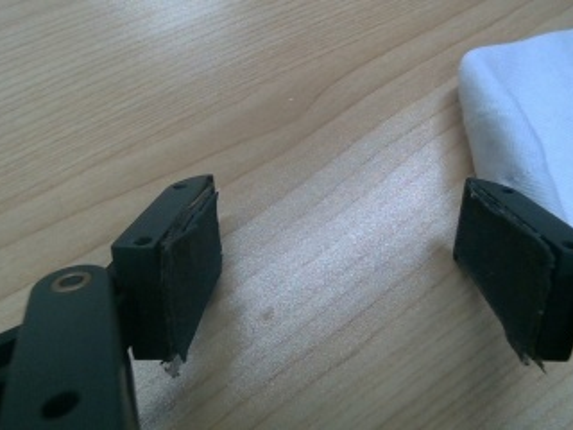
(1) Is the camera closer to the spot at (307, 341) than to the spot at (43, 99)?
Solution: yes
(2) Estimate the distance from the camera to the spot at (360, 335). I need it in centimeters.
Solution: 9.8
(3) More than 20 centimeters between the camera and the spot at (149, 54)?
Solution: no
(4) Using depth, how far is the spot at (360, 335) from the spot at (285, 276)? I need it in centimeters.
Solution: 2.5
